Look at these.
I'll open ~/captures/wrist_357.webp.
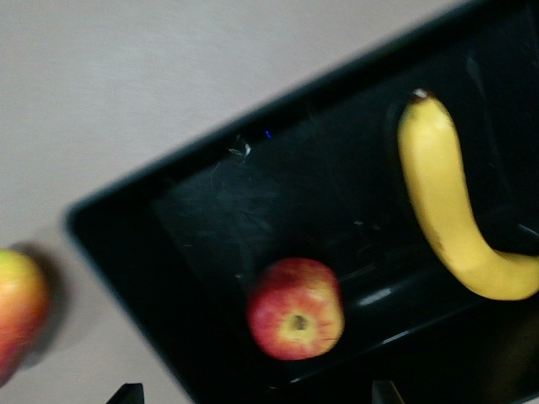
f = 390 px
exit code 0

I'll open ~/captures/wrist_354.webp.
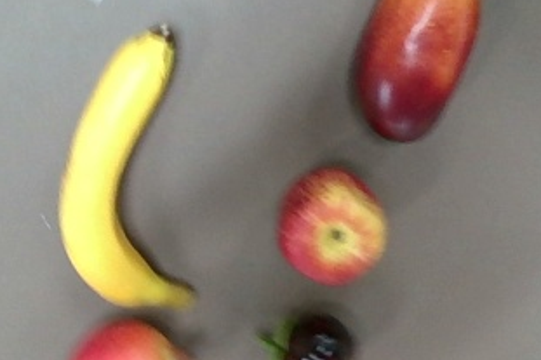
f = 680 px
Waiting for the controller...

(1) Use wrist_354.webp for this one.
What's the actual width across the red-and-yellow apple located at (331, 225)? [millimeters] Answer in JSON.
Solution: {"value_mm": 65}
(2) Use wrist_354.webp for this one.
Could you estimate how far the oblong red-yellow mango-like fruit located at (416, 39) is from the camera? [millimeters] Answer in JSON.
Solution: {"value_mm": 389}
